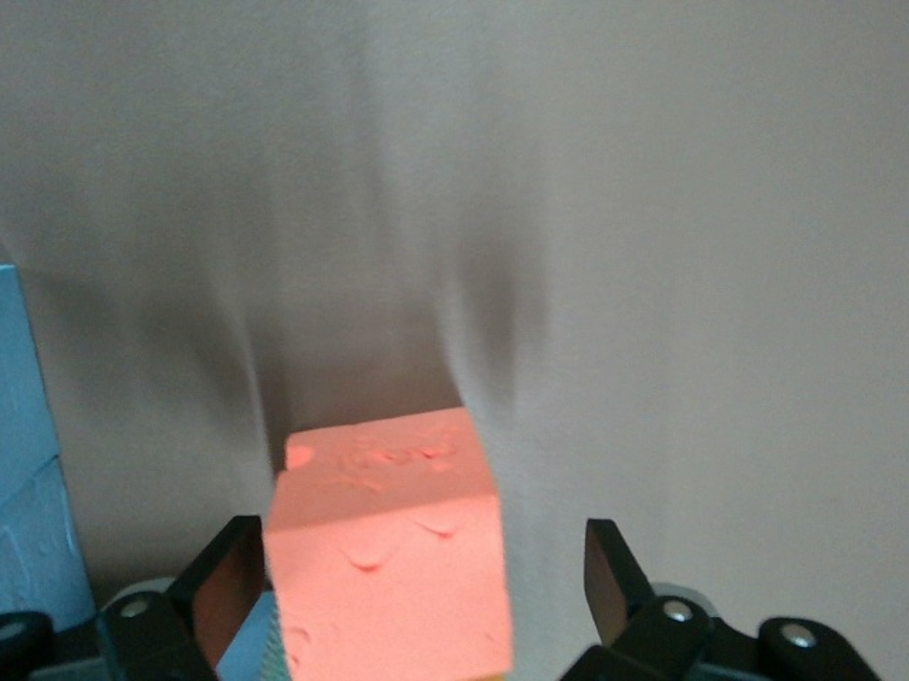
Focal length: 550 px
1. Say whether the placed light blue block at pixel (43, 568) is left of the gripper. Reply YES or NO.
YES
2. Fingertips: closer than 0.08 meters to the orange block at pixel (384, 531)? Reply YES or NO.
YES
